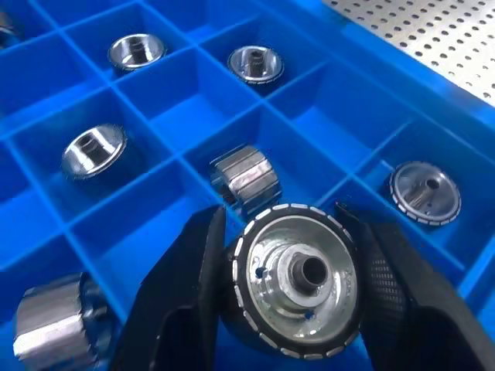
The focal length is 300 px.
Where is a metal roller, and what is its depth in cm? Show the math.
Position in the image: (292, 289)
Edge pixels: (290, 356), (296, 204)
Apparent size = sqrt((296 - 290)^2 + (356 - 204)^2) = 152 px
Actual size: about 4.0 cm
Distance = focal length * actual size / apparent size = 300 * 4.0 / 152 = 7.9 cm
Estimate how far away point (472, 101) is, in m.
0.14
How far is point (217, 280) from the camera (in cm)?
8.2
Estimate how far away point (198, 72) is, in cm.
18.2
